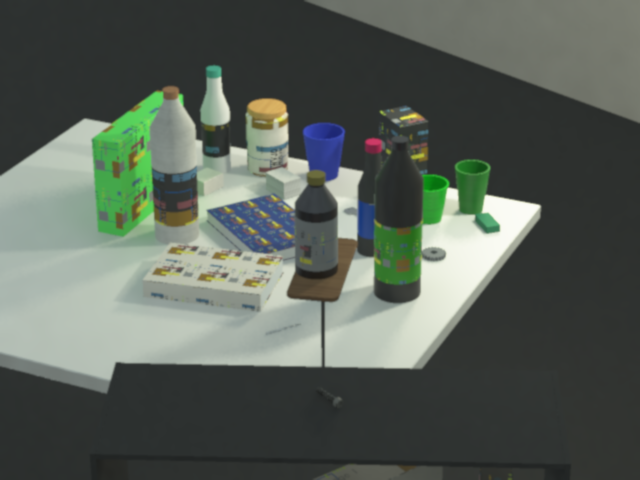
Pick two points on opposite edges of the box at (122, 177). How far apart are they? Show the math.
Physical span: about 24.6 cm
Endpoints: (118, 235), (128, 112)
Apparent span = sqrt((128 - 118)^2 + (235 - 112)^2) = 123 px
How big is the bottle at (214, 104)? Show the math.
Physical span: about 22.7 cm
Endpoints: (213, 66), (216, 170)
Apparent span = sqrt((216 - 213)^2 + (170 - 66)^2) = 104 px
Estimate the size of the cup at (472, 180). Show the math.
Physical span: about 11.1 cm
Endpoints: (472, 160), (472, 214)
Apparent span = 214 - 160 = 54 px
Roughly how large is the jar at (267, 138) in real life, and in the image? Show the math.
Physical span: about 15.2 cm
Endpoints: (267, 99), (267, 171)
Apparent span = 171 - 99 = 72 px
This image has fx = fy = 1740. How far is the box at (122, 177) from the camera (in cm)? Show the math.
Depth = focal length * physical span / apparent span = 1740 * 24.6 / 123 = 348.0 cm
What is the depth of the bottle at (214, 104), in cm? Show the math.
Depth = focal length * physical span / apparent span = 1740 * 22.7 / 104 = 379.8 cm
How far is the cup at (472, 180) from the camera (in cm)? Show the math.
Depth = focal length * physical span / apparent span = 1740 * 11.1 / 54 = 357.7 cm
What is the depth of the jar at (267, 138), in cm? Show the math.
Depth = focal length * physical span / apparent span = 1740 * 15.2 / 72 = 367.3 cm
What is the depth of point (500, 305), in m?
4.854
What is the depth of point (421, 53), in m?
6.583
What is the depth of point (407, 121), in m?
3.516
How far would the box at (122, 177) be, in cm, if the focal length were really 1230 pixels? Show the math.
Depth = focal length * physical span / apparent span = 1230 * 24.6 / 123 = 246.0 cm
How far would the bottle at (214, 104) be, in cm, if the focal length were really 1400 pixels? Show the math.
Depth = focal length * physical span / apparent span = 1400 * 22.7 / 104 = 305.6 cm
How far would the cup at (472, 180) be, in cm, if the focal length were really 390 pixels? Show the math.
Depth = focal length * physical span / apparent span = 390 * 11.1 / 54 = 80.2 cm
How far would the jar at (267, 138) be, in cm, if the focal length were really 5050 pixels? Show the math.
Depth = focal length * physical span / apparent span = 5050 * 15.2 / 72 = 1066.1 cm
